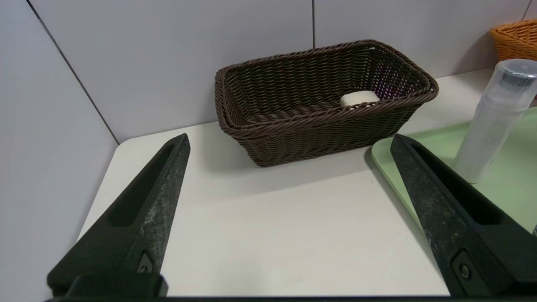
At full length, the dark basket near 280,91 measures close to 292 millimeters.
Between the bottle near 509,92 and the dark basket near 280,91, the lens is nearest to the bottle.
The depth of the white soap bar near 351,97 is 461 millimeters.
